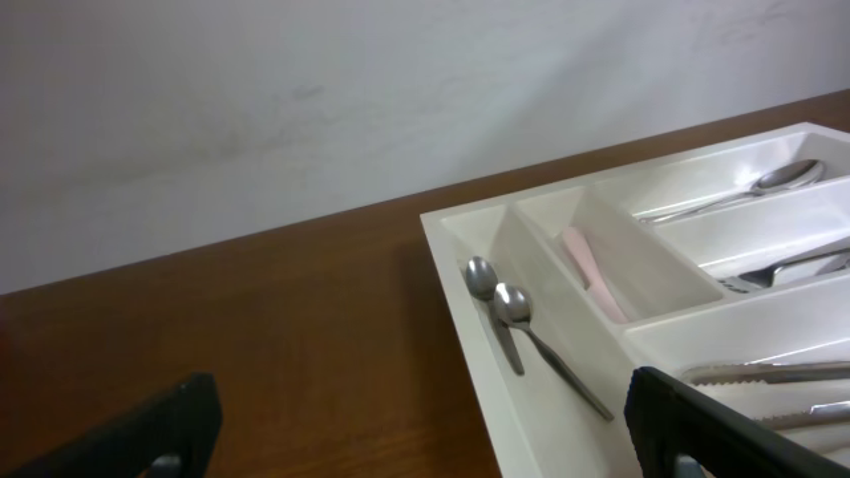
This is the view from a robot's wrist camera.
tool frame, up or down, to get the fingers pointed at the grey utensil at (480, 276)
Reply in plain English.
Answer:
In the gripper's own frame, the vertical direction toward the grey utensil at (480, 276) is down.
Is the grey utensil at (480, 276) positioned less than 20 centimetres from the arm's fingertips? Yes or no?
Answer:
no
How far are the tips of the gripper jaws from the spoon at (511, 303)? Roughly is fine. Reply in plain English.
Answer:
Straight-line range from the fingertips to the spoon at (511, 303): 27 centimetres.
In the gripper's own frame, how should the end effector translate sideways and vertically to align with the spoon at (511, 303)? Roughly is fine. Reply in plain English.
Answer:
To line the gripper up with the spoon at (511, 303) in its own frame, it should move 7 centimetres to the right and 13 centimetres down.
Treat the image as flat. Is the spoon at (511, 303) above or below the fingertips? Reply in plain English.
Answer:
In the image, the spoon at (511, 303) is above the fingertips.
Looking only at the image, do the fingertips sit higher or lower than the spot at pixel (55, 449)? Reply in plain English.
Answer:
The fingertips are higher in the image.
